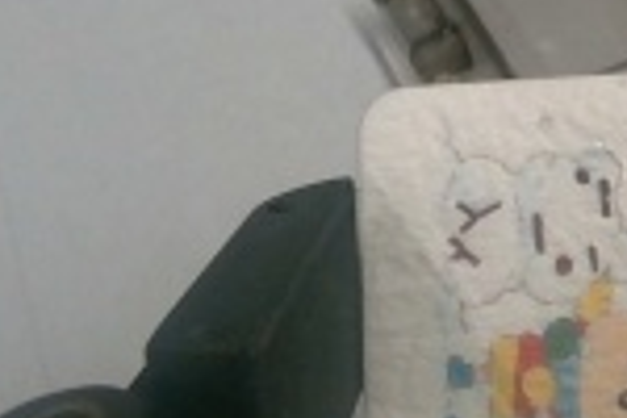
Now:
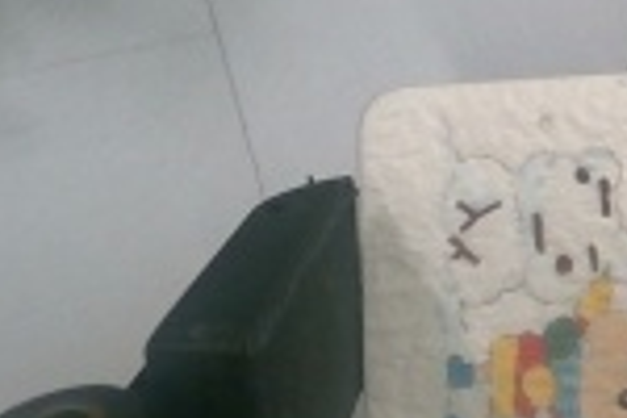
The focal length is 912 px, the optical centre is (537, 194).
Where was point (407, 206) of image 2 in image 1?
moved
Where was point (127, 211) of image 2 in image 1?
out of view
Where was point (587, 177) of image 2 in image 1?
moved
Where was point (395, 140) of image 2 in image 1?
moved
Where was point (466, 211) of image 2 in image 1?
moved
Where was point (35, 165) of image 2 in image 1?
out of view
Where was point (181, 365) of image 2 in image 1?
on the gripper
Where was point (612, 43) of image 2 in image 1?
out of view
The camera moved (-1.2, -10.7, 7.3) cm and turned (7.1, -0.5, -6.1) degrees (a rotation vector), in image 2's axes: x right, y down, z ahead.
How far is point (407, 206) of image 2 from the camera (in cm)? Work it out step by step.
In image 1: it moved, so can't triangulate
Depth: about 8.9 cm
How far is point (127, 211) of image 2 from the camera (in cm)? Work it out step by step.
In image 1: out of view, so can't triangulate
Depth: about 21.1 cm
